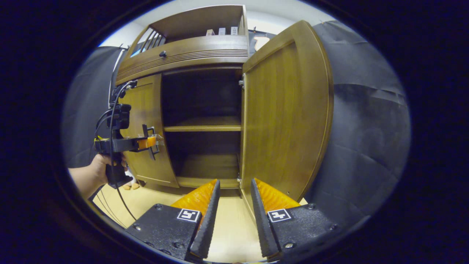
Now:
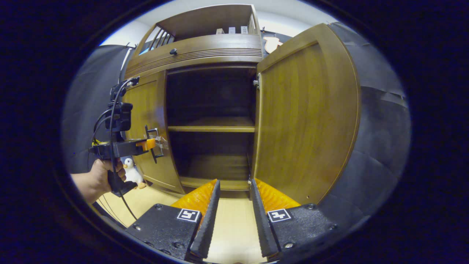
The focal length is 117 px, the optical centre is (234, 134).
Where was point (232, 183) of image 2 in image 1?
[223, 181]
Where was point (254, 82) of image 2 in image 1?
[239, 82]
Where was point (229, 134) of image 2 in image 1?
[220, 134]
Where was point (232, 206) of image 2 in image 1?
[223, 204]
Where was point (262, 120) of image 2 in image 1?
[246, 119]
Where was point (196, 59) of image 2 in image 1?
[185, 61]
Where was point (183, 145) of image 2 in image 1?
[177, 145]
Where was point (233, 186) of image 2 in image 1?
[224, 185]
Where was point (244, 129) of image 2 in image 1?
[232, 128]
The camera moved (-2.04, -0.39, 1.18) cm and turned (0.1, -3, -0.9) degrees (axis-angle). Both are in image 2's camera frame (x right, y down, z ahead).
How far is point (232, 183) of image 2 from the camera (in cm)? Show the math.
Match in image 1: (223, 181)
Lens distortion: too large to triangulate
Depth ≈ 47.7 cm
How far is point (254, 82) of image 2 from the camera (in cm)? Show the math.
Match in image 1: (239, 82)
Lens distortion: too large to triangulate
Depth ≈ 30.9 cm
